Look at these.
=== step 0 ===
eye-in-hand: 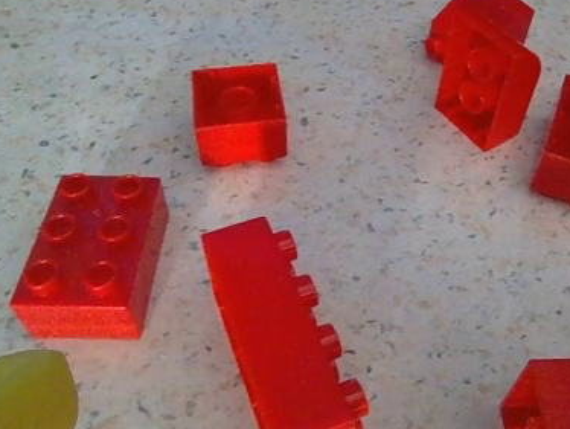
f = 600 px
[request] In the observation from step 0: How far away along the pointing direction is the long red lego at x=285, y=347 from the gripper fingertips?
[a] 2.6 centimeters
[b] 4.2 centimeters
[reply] b
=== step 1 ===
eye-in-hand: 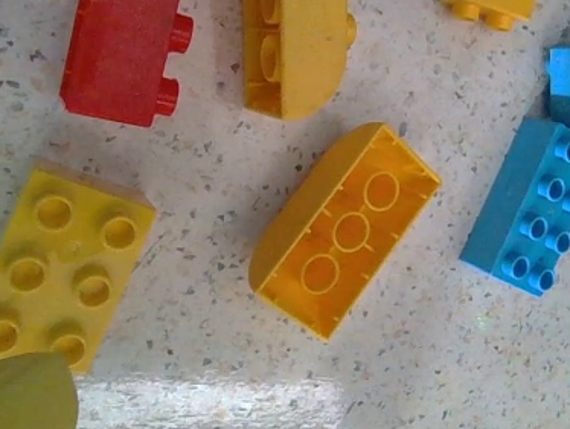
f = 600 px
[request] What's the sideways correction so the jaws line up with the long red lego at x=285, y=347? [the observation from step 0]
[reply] Left: 2.0 centimeters.
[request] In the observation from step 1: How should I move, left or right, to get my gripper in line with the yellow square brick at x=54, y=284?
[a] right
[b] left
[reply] b
